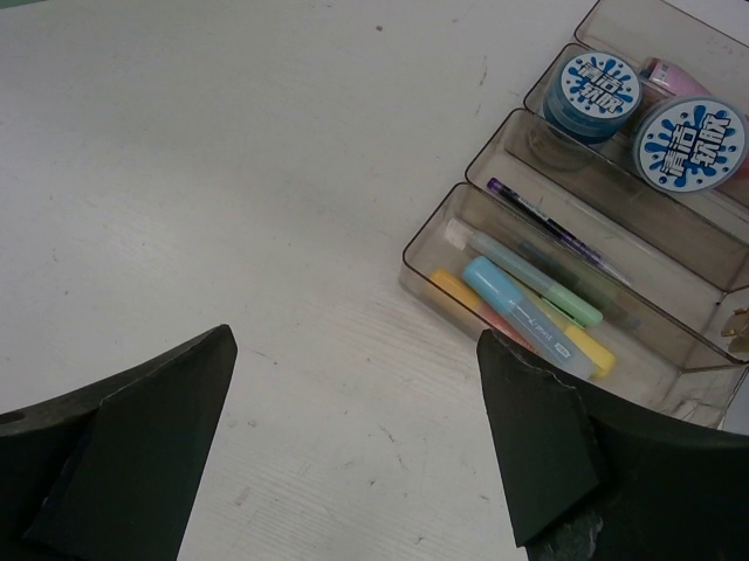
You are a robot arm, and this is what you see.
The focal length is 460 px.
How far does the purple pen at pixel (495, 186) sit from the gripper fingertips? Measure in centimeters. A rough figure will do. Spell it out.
twenty-eight centimetres
